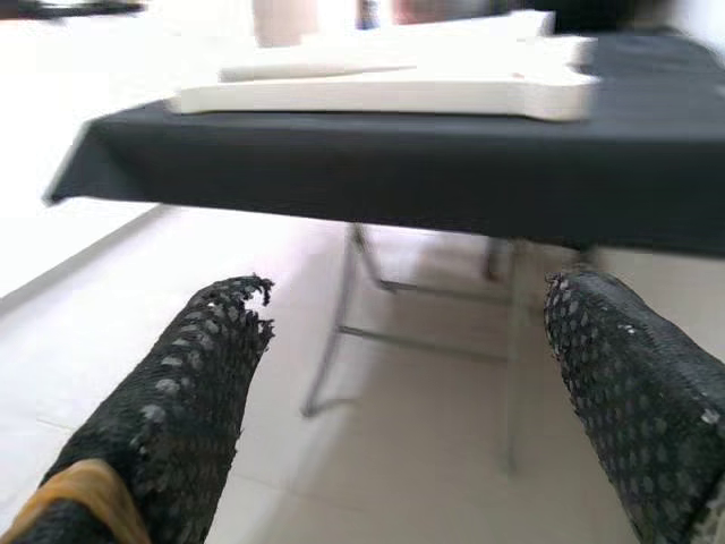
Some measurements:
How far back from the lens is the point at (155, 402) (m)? Around 0.061 metres.
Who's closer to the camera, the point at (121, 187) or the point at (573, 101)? The point at (573, 101), I think.
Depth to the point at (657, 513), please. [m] I'd estimate 0.064 metres.
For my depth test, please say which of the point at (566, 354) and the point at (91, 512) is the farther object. The point at (566, 354) is more distant.
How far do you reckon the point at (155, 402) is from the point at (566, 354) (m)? Roughly 0.072 metres.
